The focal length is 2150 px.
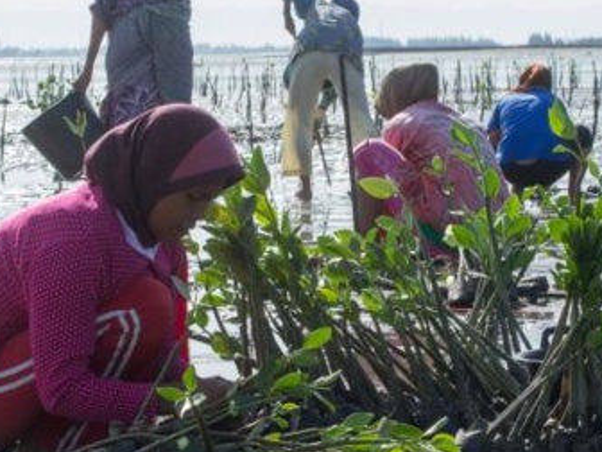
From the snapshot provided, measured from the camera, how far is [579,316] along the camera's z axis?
4.88 meters

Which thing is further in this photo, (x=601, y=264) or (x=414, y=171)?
(x=414, y=171)

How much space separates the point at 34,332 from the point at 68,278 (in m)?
0.15

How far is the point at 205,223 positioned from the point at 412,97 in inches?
125

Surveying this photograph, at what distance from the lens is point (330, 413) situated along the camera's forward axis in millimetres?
5337

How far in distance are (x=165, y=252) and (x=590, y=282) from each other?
3.42 ft

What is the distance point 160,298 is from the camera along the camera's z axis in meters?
5.02

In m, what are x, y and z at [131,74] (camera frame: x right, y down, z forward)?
(-0.79, -0.71, 10.02)

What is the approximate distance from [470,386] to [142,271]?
0.92 meters

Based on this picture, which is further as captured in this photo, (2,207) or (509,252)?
(2,207)

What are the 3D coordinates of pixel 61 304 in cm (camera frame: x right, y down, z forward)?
(-54, 18, 486)

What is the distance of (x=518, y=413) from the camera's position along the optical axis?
5.01 meters

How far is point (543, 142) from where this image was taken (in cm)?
1026

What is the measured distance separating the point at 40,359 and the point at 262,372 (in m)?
0.63

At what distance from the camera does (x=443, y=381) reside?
5.33 meters

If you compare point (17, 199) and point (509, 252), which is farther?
point (17, 199)

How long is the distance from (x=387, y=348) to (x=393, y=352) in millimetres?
248

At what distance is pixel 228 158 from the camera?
481 centimetres

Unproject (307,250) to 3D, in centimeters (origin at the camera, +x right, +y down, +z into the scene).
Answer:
(2, 6, 530)

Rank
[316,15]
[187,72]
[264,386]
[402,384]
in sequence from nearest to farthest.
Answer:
[264,386] < [402,384] < [187,72] < [316,15]

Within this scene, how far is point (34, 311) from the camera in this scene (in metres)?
4.88

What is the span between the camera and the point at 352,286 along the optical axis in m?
5.36

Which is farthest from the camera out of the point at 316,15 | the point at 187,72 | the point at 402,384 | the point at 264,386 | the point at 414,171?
the point at 316,15
